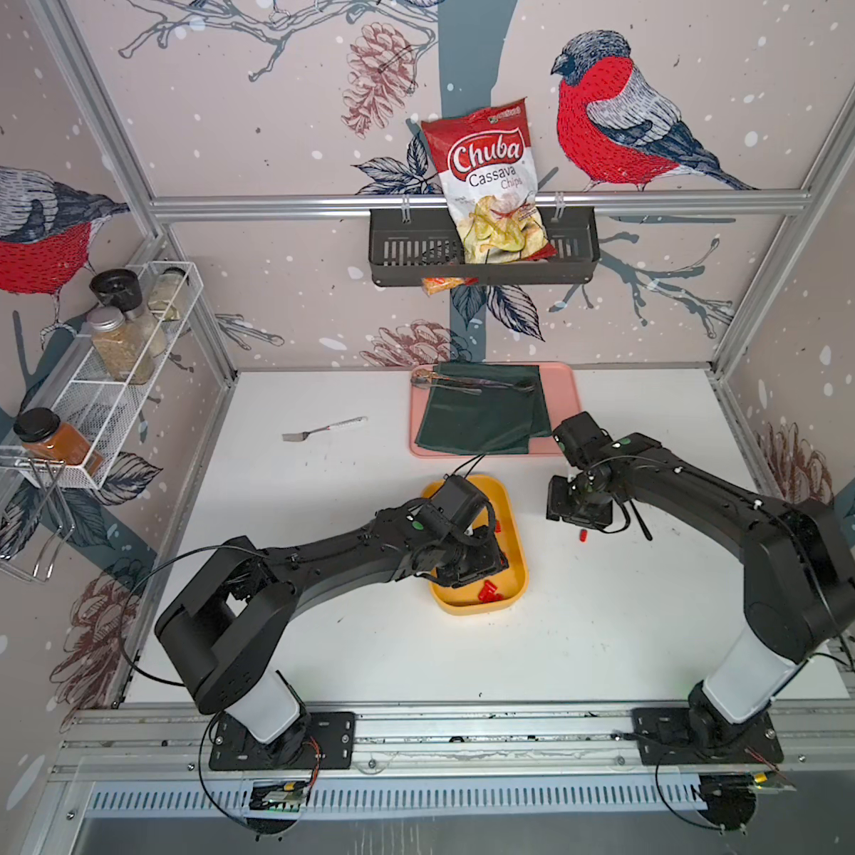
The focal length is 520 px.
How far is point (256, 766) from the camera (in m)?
0.72
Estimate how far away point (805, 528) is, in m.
0.51
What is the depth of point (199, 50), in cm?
78.3
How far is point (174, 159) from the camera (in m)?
0.91
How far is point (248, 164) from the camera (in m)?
0.91
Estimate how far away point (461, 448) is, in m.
1.08
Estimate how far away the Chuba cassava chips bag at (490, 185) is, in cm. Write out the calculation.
True size ≈ 24.9 cm
Edge pixels: (473, 108), (507, 262)
Apparent size = √((507 - 473)² + (262 - 108)²) = 158 px
Distance from the camera = focal length × true size / apparent size = 520 × 24.9 / 158 = 81.9 cm
